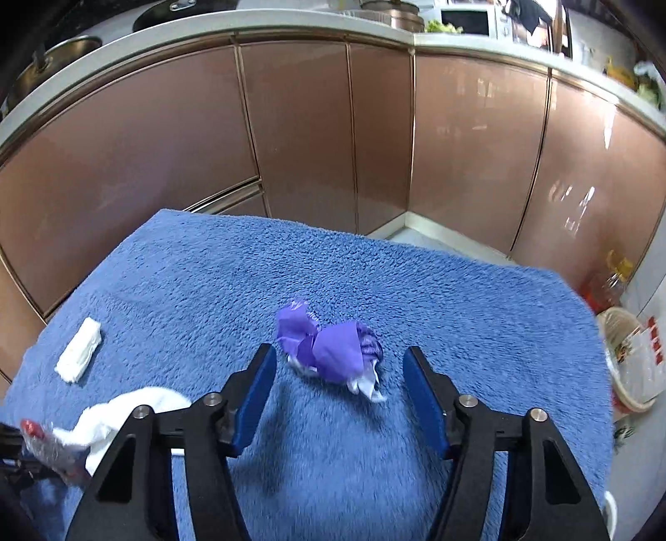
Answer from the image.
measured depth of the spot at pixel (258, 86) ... 37 centimetres
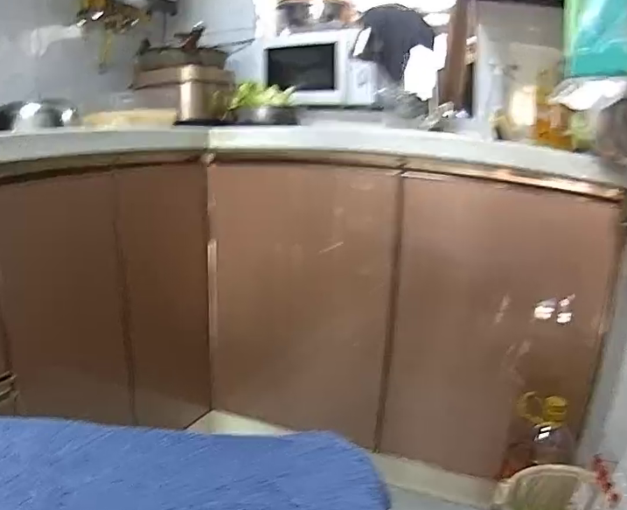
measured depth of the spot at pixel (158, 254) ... 109 centimetres
